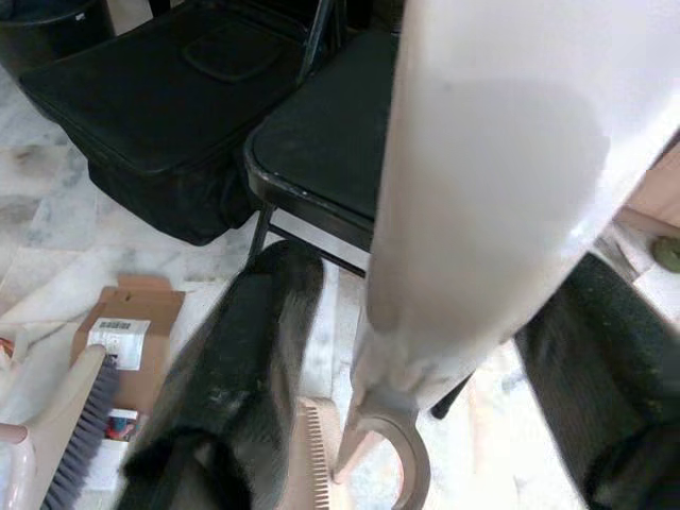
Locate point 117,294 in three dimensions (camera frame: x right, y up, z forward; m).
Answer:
(-0.416, -0.079, 0.793)

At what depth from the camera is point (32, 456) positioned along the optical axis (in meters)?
0.488

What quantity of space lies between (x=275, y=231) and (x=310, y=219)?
268mm

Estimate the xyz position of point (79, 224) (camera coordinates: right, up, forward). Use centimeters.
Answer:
(-53.6, 5.6, 87.2)

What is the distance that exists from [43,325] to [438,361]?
2.894 feet

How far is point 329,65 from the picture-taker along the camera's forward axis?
56.8 cm

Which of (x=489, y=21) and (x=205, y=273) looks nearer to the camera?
(x=489, y=21)

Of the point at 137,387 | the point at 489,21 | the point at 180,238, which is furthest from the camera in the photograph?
the point at 180,238

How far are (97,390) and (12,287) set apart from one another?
0.319 meters

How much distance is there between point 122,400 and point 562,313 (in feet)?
2.529

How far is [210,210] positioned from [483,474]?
658 mm

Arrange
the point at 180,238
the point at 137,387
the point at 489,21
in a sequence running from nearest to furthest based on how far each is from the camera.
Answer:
the point at 489,21 → the point at 137,387 → the point at 180,238

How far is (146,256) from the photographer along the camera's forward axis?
85.2 cm

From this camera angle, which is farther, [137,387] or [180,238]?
[180,238]

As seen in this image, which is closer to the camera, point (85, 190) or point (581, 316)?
point (581, 316)

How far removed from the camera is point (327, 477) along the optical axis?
0.590 m

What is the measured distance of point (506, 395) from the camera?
2.552ft

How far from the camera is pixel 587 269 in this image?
0.070 meters

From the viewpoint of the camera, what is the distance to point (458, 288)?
2.50 inches

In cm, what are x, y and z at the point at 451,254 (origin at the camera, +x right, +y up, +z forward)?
(1.5, 0.0, 6.0)

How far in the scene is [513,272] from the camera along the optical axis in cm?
6.0

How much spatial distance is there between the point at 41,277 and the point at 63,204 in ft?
0.559

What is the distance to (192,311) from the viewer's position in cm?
80.3
